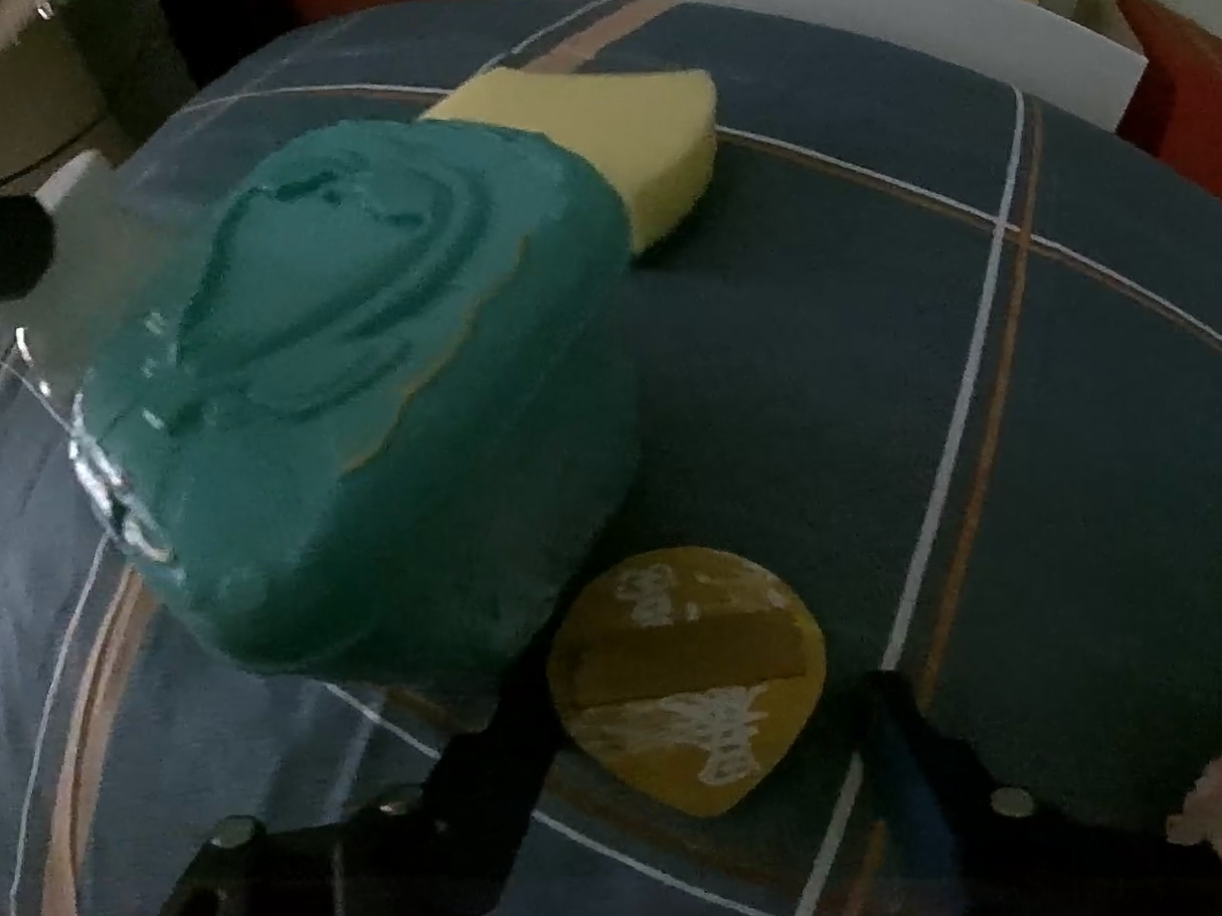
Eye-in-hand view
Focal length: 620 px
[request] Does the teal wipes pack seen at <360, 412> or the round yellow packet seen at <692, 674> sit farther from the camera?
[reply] round yellow packet
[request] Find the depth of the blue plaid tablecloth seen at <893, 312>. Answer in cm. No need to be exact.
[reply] 16
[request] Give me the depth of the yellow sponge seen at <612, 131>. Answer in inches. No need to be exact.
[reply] 6
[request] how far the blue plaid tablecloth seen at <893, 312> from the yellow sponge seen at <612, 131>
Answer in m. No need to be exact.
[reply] 0.09
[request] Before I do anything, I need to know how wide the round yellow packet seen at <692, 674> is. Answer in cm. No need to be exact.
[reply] 5
